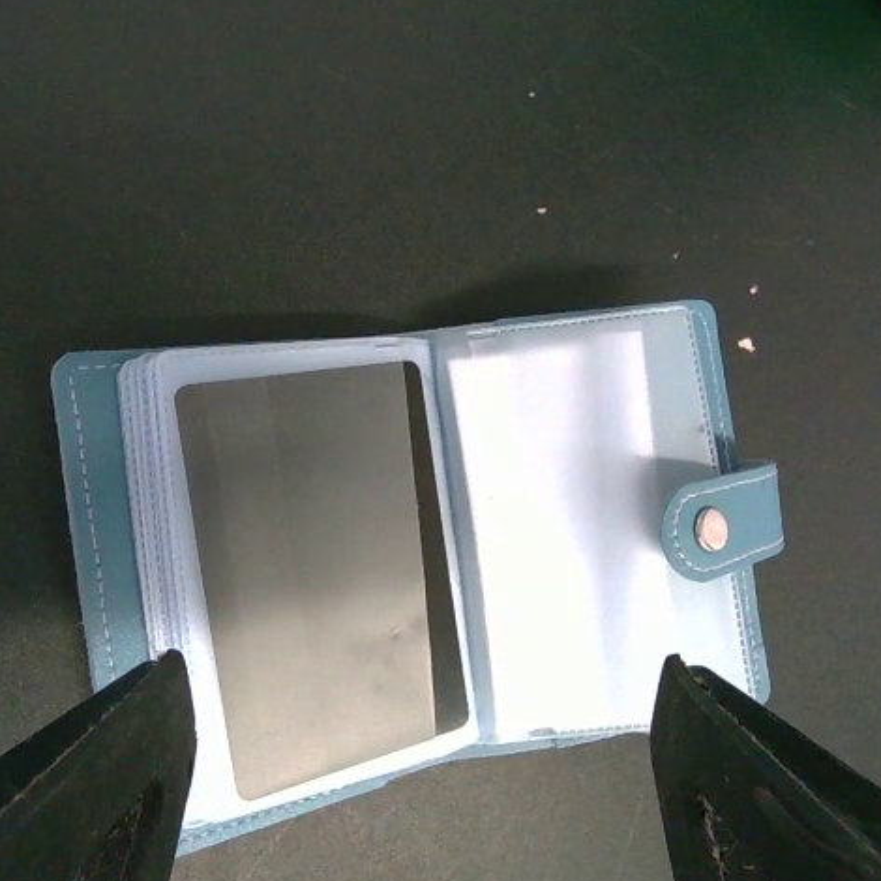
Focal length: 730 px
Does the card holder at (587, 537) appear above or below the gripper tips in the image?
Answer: In the image, the card holder at (587, 537) is above the gripper tips.
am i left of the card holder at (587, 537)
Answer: yes
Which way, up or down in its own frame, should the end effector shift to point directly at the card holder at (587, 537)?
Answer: Move down.
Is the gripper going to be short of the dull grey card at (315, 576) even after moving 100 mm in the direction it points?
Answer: no
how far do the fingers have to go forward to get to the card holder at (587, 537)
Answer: 76 mm ahead.
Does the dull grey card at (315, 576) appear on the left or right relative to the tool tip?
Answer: Left!
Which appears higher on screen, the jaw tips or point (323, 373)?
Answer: Point (323, 373) is higher in the image.
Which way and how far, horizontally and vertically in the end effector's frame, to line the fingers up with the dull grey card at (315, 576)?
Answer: It's 28 mm left and 22 mm down.
